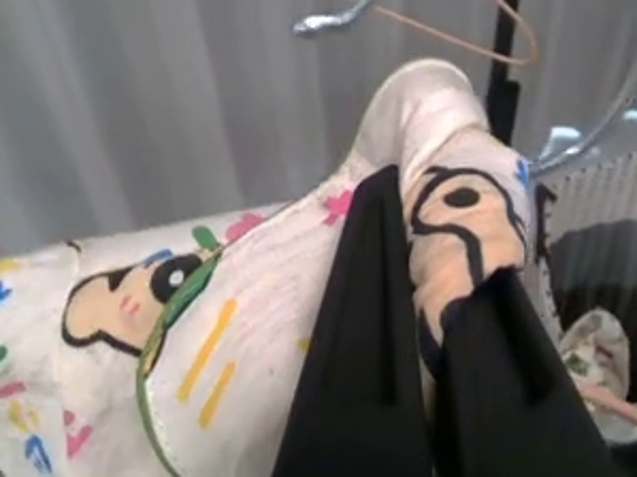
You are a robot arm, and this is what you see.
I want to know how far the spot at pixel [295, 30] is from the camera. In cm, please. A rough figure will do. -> 127 cm.
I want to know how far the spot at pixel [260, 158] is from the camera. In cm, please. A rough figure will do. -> 152 cm.
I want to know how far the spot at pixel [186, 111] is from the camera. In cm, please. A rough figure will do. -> 137 cm.
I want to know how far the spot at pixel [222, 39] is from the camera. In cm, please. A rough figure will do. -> 129 cm.
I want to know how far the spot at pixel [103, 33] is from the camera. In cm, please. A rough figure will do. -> 120 cm.
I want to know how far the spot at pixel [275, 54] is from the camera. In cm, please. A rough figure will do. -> 135 cm.
